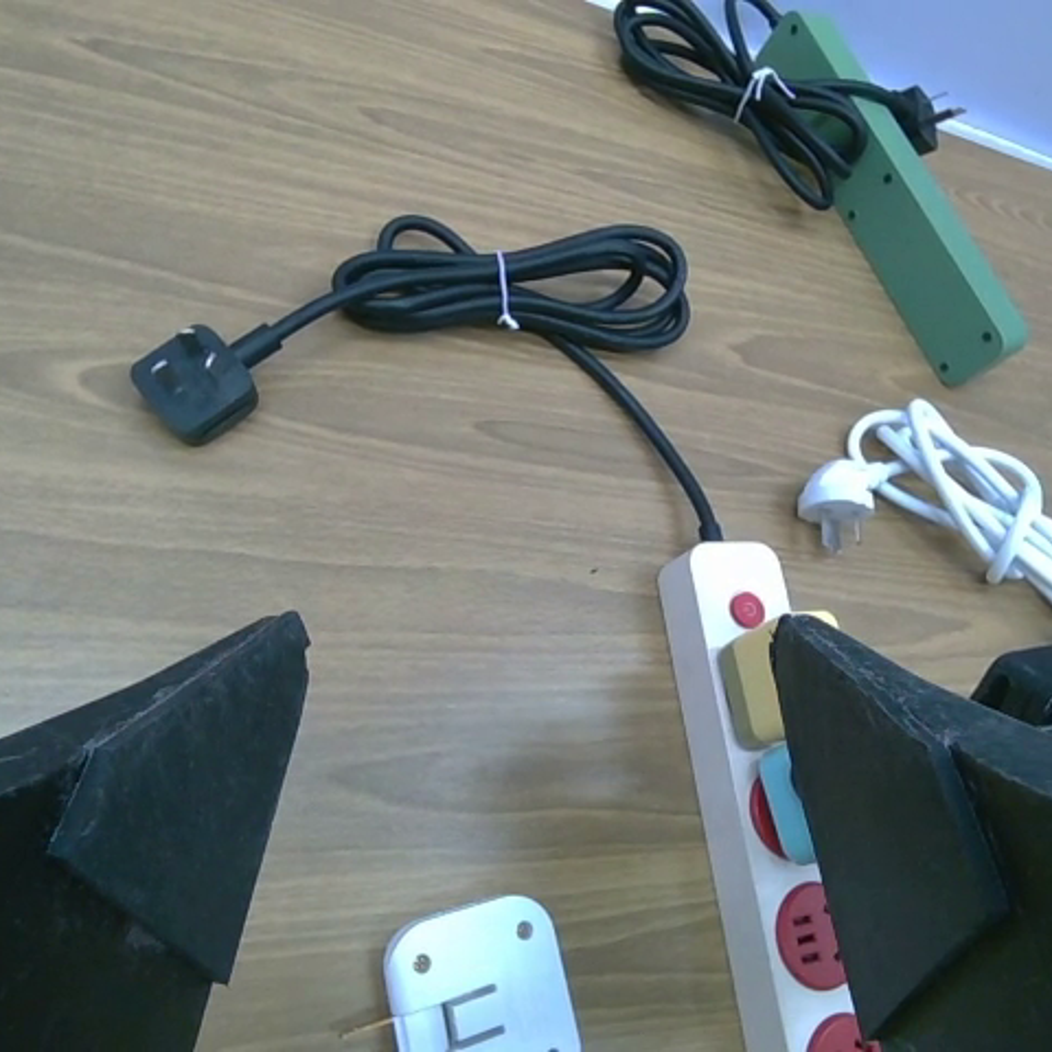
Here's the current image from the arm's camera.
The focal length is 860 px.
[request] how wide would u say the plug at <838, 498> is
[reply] ~3.5 cm
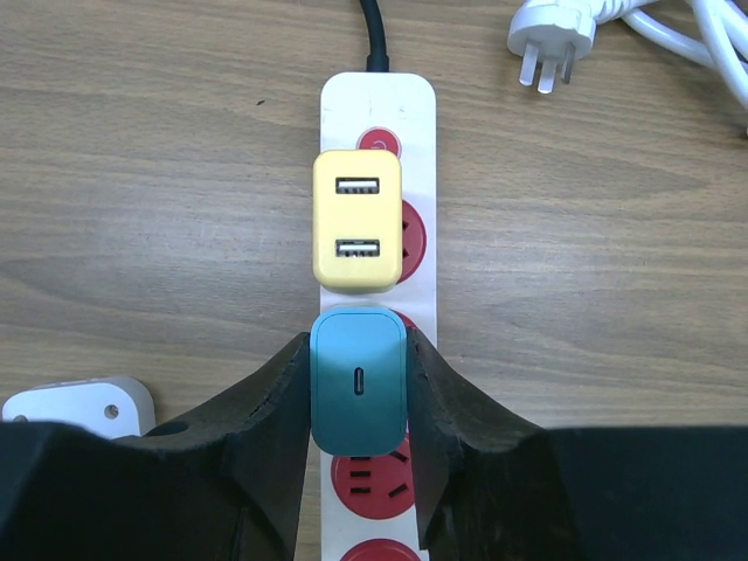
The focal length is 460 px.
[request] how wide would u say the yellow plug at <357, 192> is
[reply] ~2.5 cm
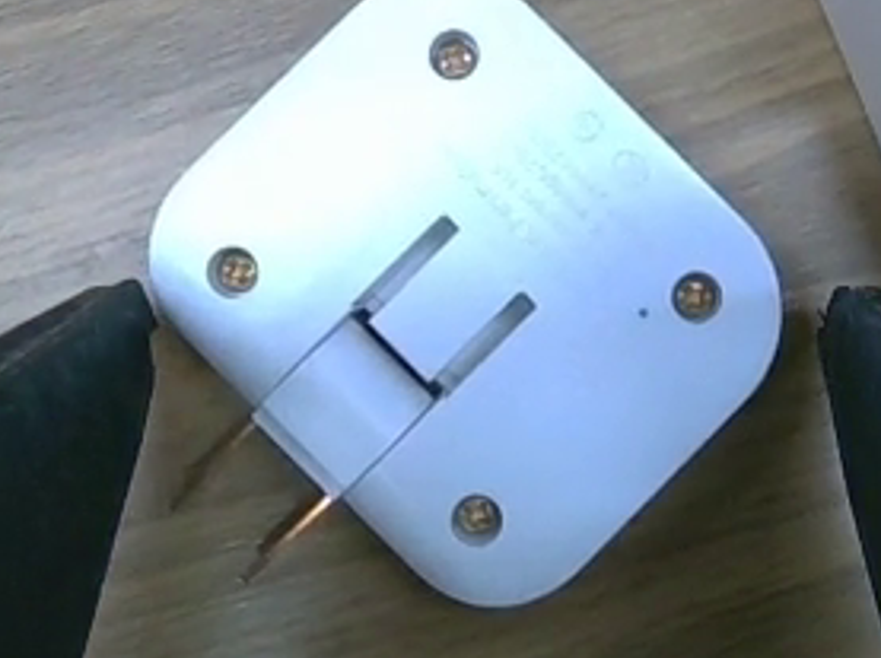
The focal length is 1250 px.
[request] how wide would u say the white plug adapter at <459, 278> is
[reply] ~6.5 cm
